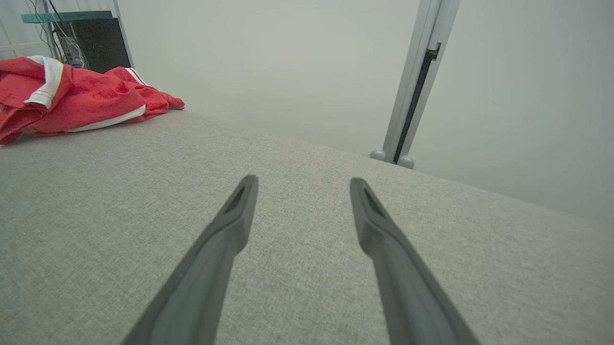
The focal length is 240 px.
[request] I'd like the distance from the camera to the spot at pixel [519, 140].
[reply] 18.5 inches
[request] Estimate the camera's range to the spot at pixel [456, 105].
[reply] 19.5 inches
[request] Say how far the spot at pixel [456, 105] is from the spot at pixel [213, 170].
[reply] 19.7 inches
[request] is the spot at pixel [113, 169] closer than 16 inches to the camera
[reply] Yep
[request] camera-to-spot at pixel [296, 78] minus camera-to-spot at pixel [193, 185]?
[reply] 14.9 inches
